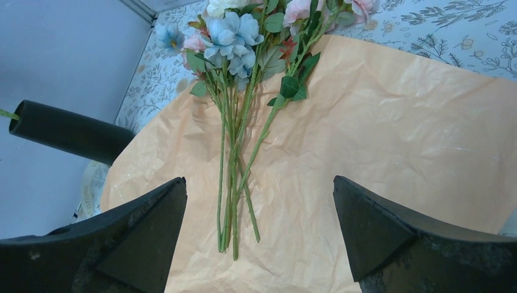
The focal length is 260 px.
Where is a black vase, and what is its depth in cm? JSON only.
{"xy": [58, 128], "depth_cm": 51.4}
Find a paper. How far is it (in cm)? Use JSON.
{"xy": [403, 124], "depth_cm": 29.0}
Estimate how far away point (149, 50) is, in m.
0.749
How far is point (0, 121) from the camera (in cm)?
62.3
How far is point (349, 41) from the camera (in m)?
0.349
